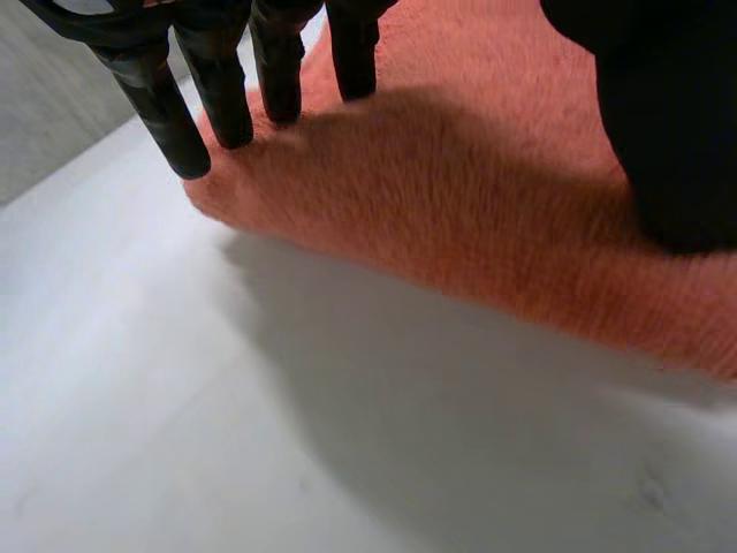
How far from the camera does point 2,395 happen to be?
206mm

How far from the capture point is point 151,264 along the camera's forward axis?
9.47 inches

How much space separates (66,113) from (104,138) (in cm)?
4.6

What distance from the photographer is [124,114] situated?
57.9 cm

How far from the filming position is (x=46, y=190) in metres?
0.489

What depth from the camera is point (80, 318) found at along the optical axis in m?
0.230

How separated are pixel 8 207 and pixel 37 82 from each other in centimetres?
14.9

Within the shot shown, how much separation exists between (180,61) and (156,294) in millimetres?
502

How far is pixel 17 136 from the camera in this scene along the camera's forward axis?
52.0 centimetres

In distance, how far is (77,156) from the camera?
0.561 meters

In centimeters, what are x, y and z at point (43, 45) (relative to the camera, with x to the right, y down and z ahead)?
(-37.0, -26.7, 50.9)

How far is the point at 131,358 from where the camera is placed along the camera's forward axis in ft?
0.635

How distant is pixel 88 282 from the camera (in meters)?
0.255

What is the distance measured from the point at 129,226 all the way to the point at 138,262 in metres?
0.056

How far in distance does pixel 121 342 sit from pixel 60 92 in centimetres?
48.6

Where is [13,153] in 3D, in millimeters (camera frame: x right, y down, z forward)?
(-415, -148, 522)

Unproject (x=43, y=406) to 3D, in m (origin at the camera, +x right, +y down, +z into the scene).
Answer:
(-0.139, 0.054, 0.191)
